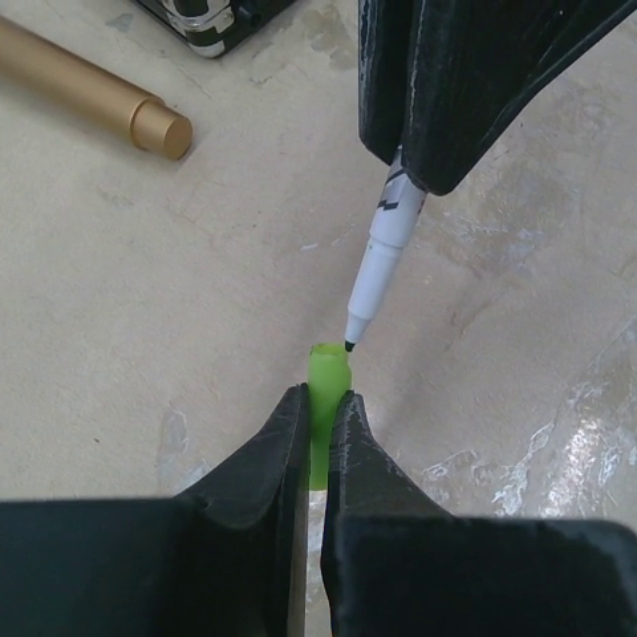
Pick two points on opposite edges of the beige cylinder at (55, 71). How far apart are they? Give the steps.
Actual span ≈ 2.7 cm
Edge pixels: (45, 95), (66, 50)
Span in the image = √((66 − 45)² + (95 − 50)²) = 50 px
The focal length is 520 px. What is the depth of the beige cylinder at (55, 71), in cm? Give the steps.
Distance from the camera = focal length × actual span ÷ span in the image = 520 × 2.7 ÷ 50 = 28.1 cm
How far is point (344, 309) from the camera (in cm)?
25.9
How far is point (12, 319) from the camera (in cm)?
26.7
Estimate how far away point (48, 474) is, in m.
0.24
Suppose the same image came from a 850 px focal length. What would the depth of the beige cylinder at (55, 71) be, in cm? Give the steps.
Distance from the camera = focal length × actual span ÷ span in the image = 850 × 2.7 ÷ 50 = 45.9 cm
